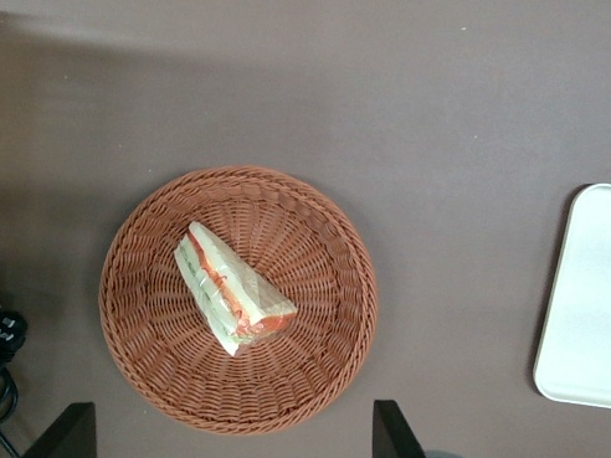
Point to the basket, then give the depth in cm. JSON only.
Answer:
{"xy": [157, 376], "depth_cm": 53.6}

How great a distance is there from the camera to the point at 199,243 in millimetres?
496

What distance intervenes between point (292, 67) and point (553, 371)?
476mm

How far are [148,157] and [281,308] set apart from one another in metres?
0.226

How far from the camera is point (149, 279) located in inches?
21.48

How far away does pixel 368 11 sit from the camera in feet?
1.716

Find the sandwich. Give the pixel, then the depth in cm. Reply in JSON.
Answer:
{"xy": [231, 294], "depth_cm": 45.3}

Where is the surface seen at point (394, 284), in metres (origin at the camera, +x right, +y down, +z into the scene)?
(0.104, 0.065, 0.568)

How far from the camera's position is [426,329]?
57.8 cm

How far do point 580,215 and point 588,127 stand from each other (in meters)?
0.102

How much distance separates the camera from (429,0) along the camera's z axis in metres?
0.523

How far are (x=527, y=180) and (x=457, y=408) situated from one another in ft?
0.942

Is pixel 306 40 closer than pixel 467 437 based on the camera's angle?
Yes

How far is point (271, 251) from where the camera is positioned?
53.9 centimetres

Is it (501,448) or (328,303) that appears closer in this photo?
(328,303)

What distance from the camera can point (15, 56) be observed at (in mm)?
520

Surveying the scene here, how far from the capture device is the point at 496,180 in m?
0.554

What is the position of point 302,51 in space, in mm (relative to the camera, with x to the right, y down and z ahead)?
(-4, -197, 527)
